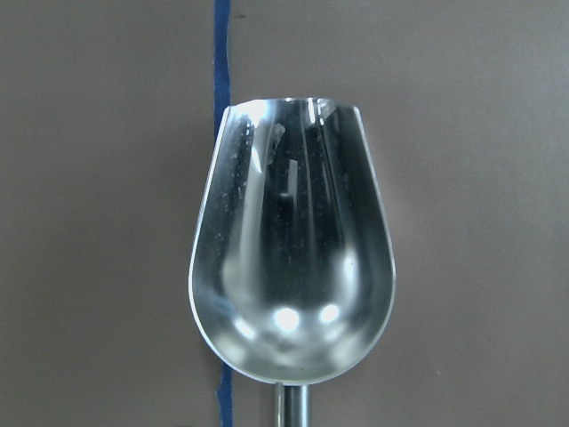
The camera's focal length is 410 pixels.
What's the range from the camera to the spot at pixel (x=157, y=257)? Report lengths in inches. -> I'd estimate 9.5in.
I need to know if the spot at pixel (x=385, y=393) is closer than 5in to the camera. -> no
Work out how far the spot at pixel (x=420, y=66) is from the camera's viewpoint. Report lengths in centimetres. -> About 23.3cm from the camera.
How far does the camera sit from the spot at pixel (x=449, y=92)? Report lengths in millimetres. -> That's 232mm.
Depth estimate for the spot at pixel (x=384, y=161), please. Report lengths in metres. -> The camera is 0.234m from the spot at pixel (x=384, y=161).
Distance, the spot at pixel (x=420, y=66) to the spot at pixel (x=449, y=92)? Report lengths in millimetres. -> Roughly 22mm.
